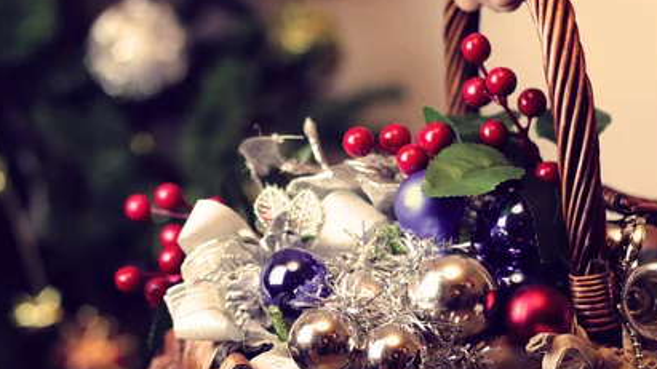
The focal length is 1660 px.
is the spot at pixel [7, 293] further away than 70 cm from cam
yes
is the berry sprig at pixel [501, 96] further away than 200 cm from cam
no
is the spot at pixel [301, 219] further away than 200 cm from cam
no
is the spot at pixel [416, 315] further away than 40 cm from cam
yes
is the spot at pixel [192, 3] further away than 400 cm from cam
no
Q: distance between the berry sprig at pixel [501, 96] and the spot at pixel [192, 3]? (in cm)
74.9 cm
